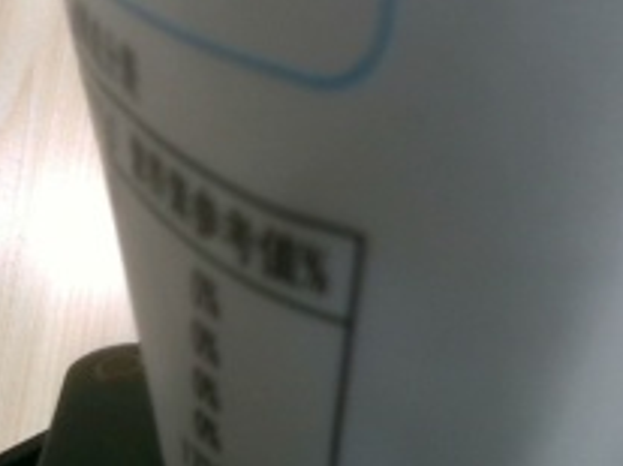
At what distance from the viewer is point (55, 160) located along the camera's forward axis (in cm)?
23.9

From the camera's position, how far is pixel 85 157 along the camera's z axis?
0.859ft

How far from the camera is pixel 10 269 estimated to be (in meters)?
0.22

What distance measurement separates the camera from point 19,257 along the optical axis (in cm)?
22.1

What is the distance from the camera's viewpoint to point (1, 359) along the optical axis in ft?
0.71

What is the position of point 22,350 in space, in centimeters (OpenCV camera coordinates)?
(-10.0, 4.1, 22.9)

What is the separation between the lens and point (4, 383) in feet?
0.72

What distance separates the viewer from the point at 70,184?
0.824 ft

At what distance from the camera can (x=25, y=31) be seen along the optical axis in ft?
0.69

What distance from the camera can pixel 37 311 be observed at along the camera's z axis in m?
0.24

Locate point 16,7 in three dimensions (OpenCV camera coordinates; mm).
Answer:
(-93, -71, 205)
